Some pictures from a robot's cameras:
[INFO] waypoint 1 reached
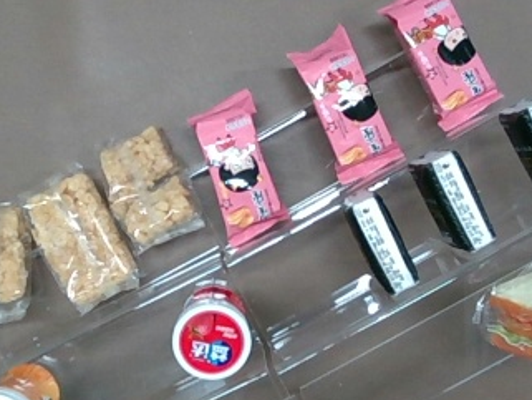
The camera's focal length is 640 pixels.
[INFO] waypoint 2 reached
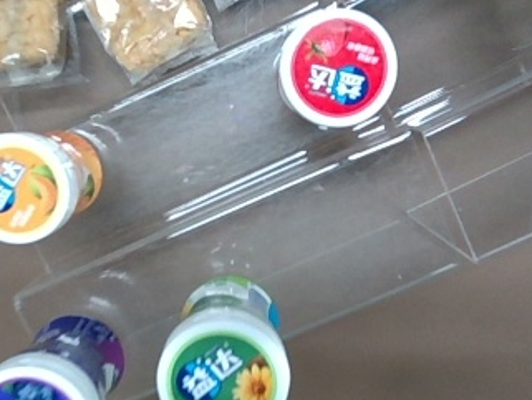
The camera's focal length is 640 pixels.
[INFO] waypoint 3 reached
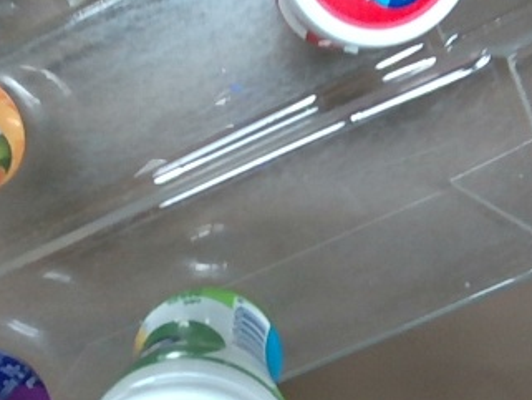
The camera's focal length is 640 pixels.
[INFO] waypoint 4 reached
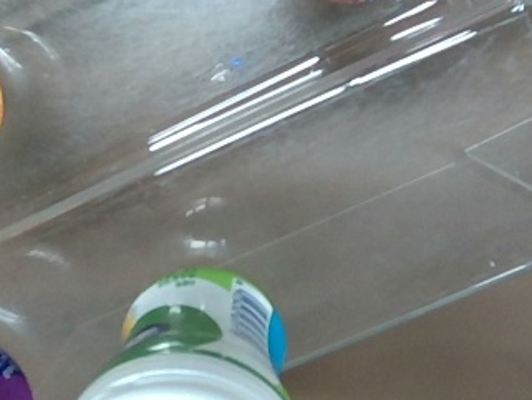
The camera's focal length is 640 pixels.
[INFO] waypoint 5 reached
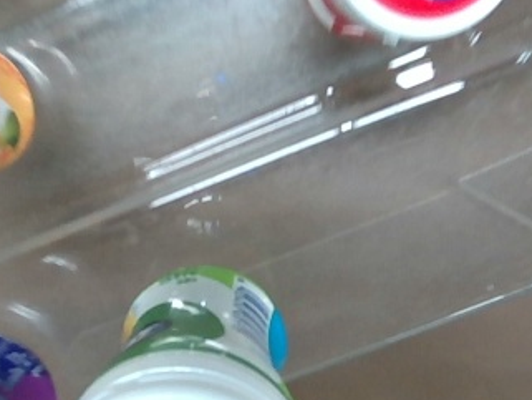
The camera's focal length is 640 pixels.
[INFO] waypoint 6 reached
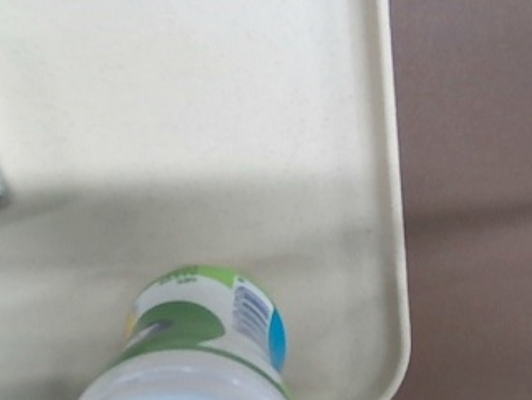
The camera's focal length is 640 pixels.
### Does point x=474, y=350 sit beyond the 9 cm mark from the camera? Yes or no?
yes

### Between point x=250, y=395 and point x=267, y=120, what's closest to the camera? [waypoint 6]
point x=250, y=395

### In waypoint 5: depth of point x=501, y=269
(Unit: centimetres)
approximately 37.2 cm

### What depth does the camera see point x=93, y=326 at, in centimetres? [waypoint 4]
approximately 21.9 cm

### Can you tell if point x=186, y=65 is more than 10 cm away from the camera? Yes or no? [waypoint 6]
yes

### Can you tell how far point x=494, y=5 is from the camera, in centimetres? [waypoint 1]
approximately 61.5 cm

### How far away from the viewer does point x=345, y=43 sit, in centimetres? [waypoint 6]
approximately 20.6 cm

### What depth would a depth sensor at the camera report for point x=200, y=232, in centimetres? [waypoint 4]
approximately 21.4 cm

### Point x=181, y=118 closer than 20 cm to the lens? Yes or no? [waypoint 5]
no

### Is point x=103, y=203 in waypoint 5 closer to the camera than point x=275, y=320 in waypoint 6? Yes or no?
no

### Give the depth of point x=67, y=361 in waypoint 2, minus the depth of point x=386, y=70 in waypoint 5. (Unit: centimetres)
-7.3 cm

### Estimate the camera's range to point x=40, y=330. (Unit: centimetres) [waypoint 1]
approximately 59.8 cm

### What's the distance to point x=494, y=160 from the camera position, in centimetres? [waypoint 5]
approximately 36.0 cm

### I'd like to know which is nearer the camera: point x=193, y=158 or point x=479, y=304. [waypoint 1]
point x=479, y=304

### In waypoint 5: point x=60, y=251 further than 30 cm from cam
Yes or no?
yes

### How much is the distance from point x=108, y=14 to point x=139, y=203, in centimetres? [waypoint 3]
approximately 16.0 cm

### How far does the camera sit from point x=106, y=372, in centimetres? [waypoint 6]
approximately 13.4 cm

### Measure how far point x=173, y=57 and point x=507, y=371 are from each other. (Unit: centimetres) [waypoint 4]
approximately 25.6 cm

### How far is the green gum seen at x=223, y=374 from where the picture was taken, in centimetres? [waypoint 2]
approximately 25.8 cm

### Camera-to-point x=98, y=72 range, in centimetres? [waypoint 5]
approximately 33.9 cm

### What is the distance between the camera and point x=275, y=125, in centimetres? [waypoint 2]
approximately 47.1 cm

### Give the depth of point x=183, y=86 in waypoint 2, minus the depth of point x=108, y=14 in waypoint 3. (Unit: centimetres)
12.6 cm

